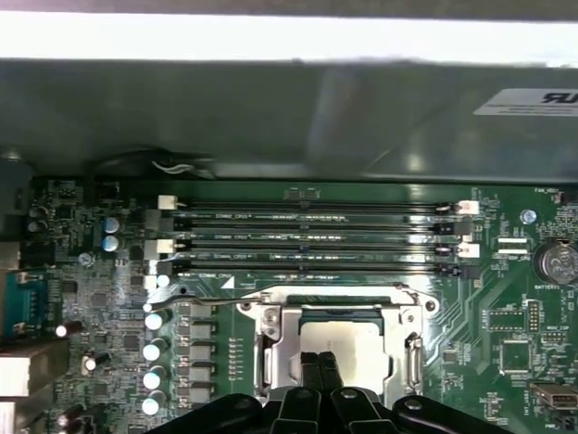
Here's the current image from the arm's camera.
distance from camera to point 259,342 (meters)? 0.180
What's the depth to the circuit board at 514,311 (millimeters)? 188
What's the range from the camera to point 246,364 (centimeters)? 18.5
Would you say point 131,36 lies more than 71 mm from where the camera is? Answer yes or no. no
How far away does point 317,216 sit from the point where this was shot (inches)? 7.4
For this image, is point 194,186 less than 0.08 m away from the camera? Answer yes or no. no
